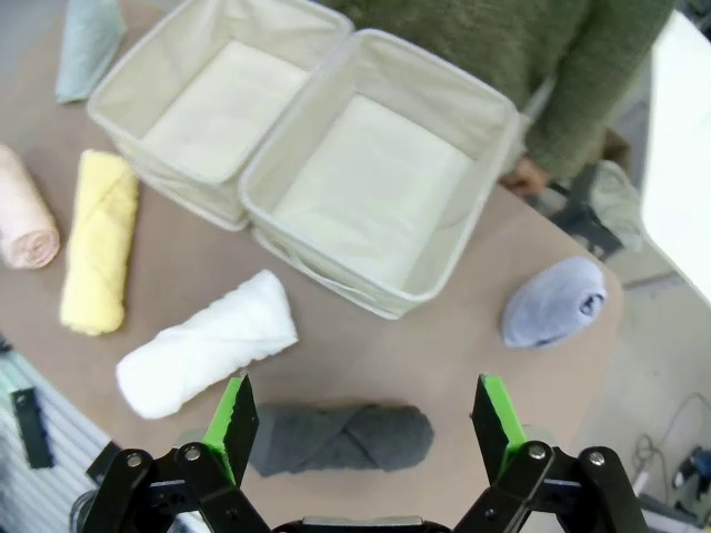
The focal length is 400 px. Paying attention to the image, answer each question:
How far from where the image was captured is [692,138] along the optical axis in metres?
0.73

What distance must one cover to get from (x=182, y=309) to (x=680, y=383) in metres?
2.33

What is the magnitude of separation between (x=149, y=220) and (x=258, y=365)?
242mm

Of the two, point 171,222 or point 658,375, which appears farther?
point 658,375

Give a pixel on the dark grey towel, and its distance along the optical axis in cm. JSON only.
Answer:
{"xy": [339, 436], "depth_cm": 40.2}

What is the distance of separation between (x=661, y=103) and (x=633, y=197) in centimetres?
43.8

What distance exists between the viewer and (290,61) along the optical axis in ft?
1.80

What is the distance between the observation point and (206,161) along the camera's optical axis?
50.9 cm

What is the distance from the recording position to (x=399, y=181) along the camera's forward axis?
0.54 metres

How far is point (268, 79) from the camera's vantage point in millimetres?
546

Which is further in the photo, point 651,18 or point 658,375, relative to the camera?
point 658,375

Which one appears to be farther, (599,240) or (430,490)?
(599,240)

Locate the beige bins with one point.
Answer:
(334,279)

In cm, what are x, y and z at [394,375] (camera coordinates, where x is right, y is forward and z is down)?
(4.8, 49.5, 12.6)

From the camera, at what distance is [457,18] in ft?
1.44

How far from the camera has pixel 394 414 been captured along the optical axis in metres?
0.43

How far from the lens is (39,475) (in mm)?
505

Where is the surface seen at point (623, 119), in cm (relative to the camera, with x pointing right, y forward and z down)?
(120.5, 143.5, -70.5)

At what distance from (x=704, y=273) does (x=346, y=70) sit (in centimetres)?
84.3
